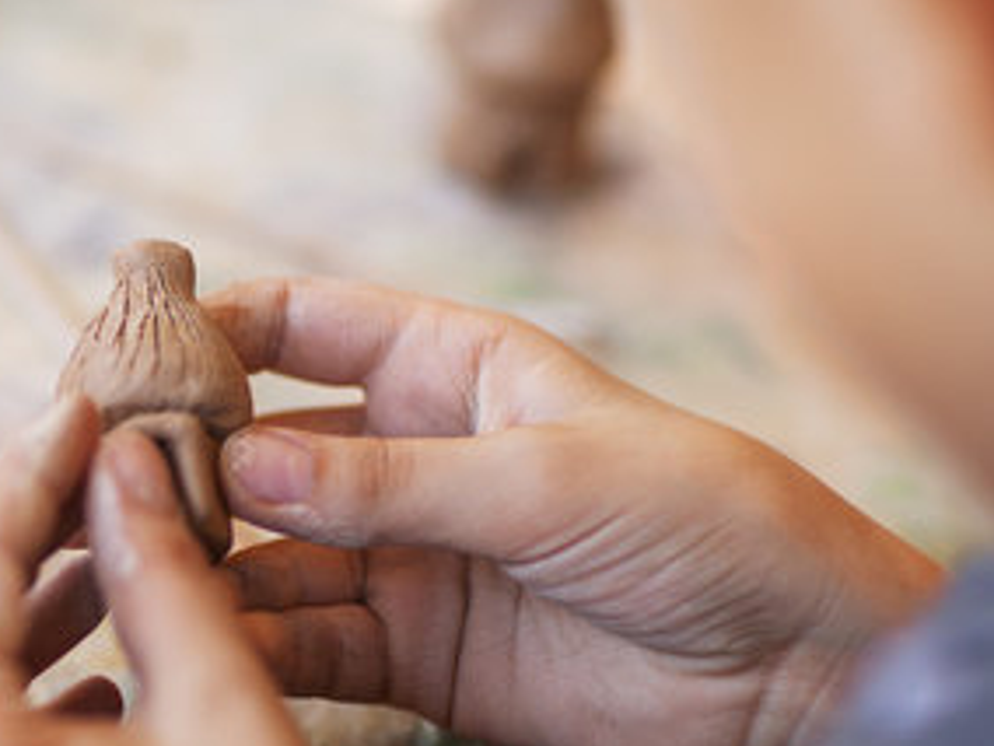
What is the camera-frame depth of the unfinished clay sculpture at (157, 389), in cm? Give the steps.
Opposite edges: (145, 240), (219, 558)
Physical span across the line of sight: about 4.5 cm
Span in pixels = sqrt((219 - 145)^2 + (558 - 240)^2) = 326 px
Focal length: about 2840 px
Depth = focal length * physical span / span in pixels = 2840 * 4.5 / 326 = 39.2 cm
